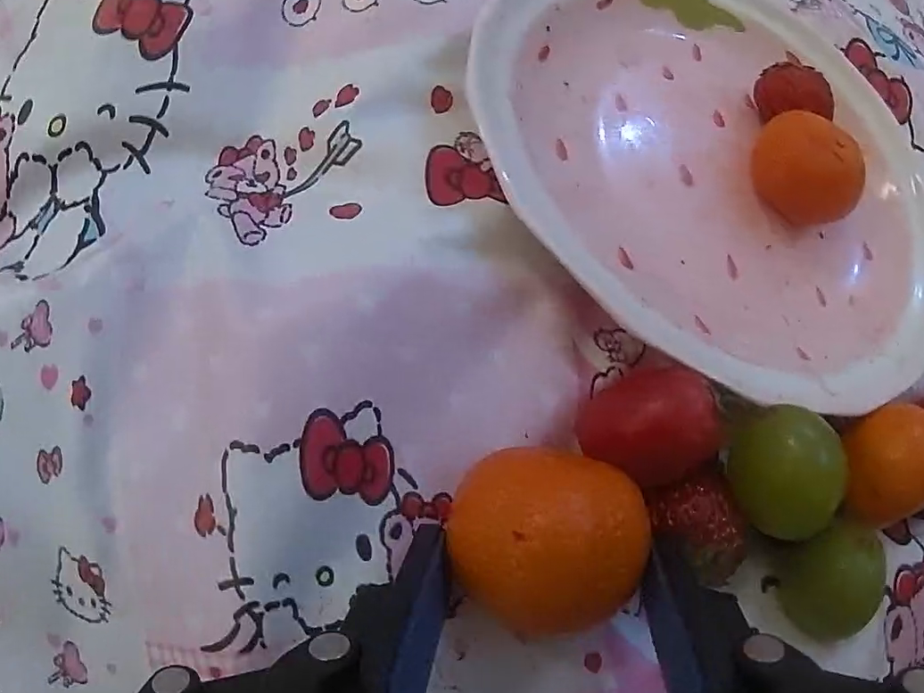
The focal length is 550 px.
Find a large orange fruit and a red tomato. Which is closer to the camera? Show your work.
Large orange fruit: at (548, 540), depth ~ 10.1 cm
Red tomato: at (647, 424), depth ~ 12.2 cm
Depths: 10.1 < 12.2
Closer to the camera: large orange fruit
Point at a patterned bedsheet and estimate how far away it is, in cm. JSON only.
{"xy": [185, 330], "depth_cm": 10.5}
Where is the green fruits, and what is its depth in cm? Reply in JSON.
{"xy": [787, 469], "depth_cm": 11.9}
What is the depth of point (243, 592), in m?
0.102
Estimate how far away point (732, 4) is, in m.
0.187
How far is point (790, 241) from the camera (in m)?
0.185
